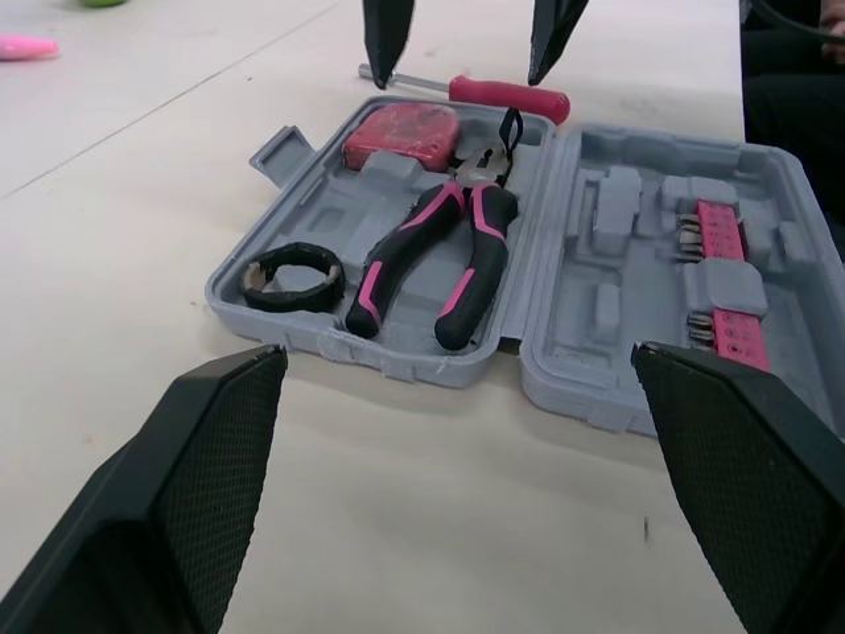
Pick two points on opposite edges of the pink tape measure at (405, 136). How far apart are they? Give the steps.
True span ≈ 6.0 cm
Edges: (350, 134), (457, 138)
Span in the image = √((457 − 350)² + (138 − 134)²) = 107 px
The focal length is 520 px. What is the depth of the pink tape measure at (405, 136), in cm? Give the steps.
Distance = focal length × true span / span in the image = 520 × 6.0 / 107 = 29.2 cm
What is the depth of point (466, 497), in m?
0.161
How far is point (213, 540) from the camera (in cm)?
6.8
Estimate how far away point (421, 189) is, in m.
0.268
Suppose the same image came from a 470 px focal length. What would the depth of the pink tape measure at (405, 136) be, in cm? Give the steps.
Distance = focal length × true span / span in the image = 470 × 6.0 / 107 = 26.4 cm
